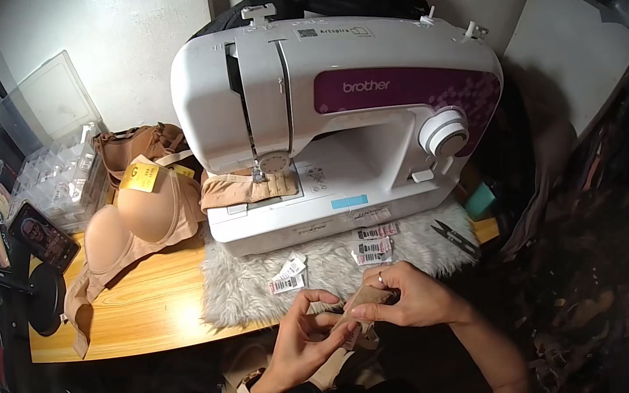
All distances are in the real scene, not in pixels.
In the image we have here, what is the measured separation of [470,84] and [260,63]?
0.205 metres

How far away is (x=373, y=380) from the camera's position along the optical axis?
46.7 centimetres

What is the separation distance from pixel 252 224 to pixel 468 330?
0.285 metres

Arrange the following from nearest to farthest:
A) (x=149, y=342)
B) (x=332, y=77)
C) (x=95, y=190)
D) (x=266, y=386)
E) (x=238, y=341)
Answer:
1. (x=332, y=77)
2. (x=266, y=386)
3. (x=149, y=342)
4. (x=95, y=190)
5. (x=238, y=341)

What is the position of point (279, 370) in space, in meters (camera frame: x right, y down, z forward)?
(-0.039, 0.186, 0.244)

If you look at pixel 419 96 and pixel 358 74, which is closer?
pixel 358 74

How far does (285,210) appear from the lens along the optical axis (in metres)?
0.331

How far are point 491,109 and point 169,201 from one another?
423 mm

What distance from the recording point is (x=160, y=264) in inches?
14.71

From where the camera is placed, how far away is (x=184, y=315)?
33.6 cm

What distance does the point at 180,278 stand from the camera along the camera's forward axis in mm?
369

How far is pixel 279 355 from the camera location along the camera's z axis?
252 millimetres

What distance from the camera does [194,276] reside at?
37.3 centimetres

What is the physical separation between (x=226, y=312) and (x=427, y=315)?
26.2 centimetres

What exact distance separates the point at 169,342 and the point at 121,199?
0.219 m

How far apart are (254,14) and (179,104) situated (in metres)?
0.108

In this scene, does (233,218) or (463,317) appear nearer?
(463,317)

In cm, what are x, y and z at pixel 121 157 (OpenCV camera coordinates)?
(-36.4, -8.3, 40.9)

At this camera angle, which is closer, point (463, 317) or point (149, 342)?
point (463, 317)

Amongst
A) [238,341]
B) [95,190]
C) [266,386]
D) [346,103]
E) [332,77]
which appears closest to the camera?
[332,77]

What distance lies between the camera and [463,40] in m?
0.221

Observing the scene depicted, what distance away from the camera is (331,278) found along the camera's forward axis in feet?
1.206

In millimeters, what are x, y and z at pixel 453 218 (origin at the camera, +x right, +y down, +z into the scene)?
(244, 35, 426)
